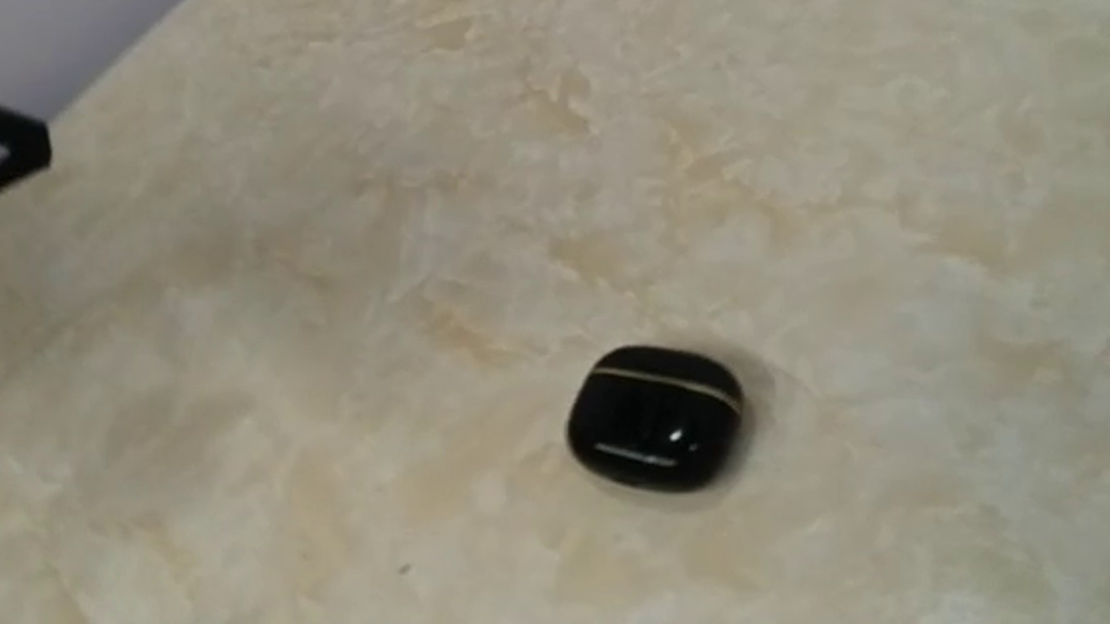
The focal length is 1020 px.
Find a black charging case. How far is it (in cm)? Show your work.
Location: (657, 416)
Edge pixels: (635, 483), (679, 352)
Span in pixels = √((679 − 635)² + (483 − 352)²) = 138 px
Actual span ≈ 4.3 cm
Depth = focal length × actual span ÷ span in pixels = 1020 × 4.3 ÷ 138 = 31.8 cm
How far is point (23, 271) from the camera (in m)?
0.60
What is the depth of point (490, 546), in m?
0.32
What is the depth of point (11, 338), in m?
0.56
